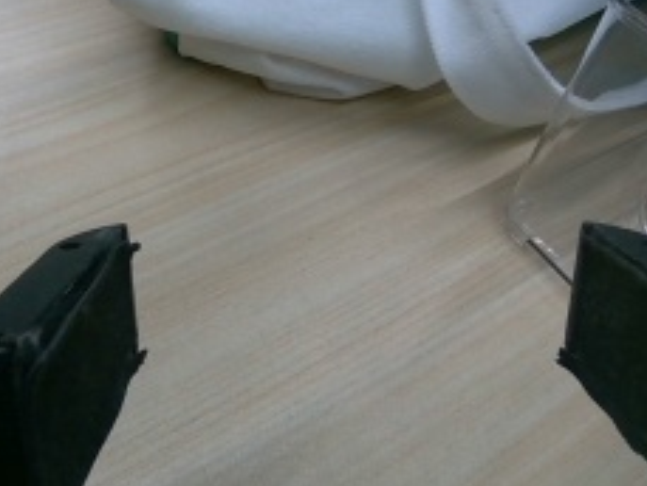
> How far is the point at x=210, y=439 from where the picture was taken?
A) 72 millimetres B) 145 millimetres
B) 145 millimetres
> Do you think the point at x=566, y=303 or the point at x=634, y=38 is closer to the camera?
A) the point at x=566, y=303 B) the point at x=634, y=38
B) the point at x=634, y=38
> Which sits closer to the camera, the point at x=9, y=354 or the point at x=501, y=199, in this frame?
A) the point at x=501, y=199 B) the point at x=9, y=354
B) the point at x=9, y=354
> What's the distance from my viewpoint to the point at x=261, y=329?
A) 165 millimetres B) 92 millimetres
A) 165 millimetres
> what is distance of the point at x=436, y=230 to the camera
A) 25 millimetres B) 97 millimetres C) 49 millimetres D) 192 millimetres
D) 192 millimetres
